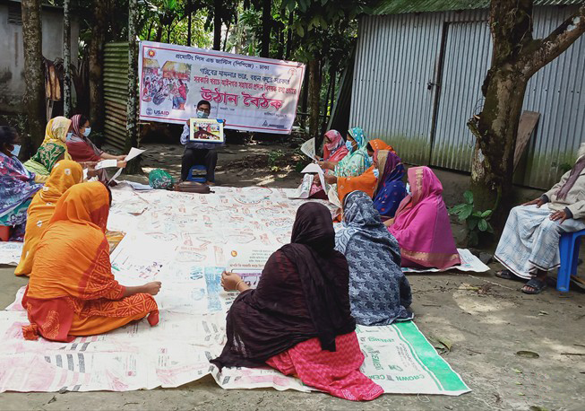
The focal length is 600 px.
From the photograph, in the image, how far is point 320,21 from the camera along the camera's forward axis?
9.73 meters

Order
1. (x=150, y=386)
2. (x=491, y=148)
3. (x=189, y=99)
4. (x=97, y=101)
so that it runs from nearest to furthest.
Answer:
(x=150, y=386), (x=491, y=148), (x=189, y=99), (x=97, y=101)

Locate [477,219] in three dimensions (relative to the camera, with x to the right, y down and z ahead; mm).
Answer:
(1981, 148, 6379)

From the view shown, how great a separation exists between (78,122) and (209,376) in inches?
211

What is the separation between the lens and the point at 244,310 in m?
3.48

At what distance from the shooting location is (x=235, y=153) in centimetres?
1282

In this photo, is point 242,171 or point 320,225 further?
point 242,171

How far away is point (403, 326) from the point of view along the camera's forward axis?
14.0ft

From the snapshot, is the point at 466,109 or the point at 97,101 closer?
the point at 466,109

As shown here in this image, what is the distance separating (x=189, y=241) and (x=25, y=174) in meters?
1.71

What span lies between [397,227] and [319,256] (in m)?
2.71

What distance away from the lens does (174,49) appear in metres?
9.45

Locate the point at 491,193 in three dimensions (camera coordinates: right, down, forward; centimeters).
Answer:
(213, -13, 640)

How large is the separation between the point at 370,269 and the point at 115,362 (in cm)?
189

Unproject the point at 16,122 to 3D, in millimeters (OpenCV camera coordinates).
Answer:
(-5355, -1608, 11586)

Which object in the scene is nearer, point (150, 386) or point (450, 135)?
point (150, 386)

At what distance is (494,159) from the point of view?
6.30 meters

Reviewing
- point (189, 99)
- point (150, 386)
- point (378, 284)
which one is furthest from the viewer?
point (189, 99)

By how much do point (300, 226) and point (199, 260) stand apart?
80.4 inches

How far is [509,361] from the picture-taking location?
3861 millimetres

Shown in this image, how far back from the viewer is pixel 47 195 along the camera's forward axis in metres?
4.89

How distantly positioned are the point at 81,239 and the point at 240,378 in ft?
4.19

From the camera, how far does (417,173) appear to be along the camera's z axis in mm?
5762
